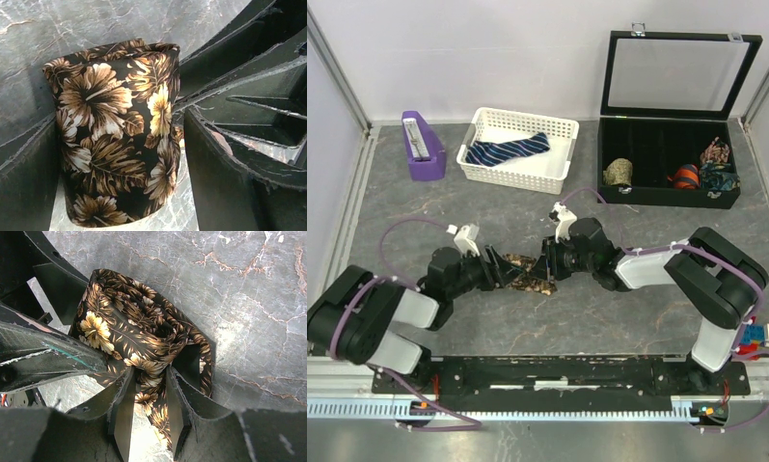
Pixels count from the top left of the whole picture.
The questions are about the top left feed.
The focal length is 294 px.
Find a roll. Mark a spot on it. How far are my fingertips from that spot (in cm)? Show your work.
Where the fingertips would meet: pixel (123, 118), depth ~ 14.9 cm
Roll: pixel (116, 122), depth ~ 11.5 cm
Ahead = object depth - fingertip depth = 11.5 - 14.9 = -3.4 cm
Right of the fingertips ~ -0.2 cm
Down from the fingertips ~ -0.3 cm
Straight-line distance = sqrt(ahead**2 + right**2 + down**2) = sqrt((-3.4)**2 + (-0.2)**2 + (-0.3)**2) = 3.4 cm
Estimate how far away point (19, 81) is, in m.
0.140
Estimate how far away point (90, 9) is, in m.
0.175
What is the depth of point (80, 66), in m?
0.117
